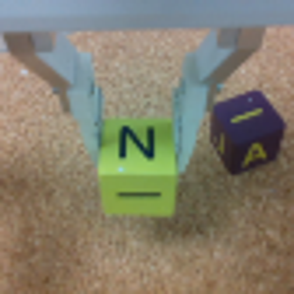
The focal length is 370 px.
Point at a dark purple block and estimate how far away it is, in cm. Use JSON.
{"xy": [246, 138], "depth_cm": 21.8}
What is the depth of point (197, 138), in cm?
26.7
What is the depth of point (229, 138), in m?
0.221
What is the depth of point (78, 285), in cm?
21.4
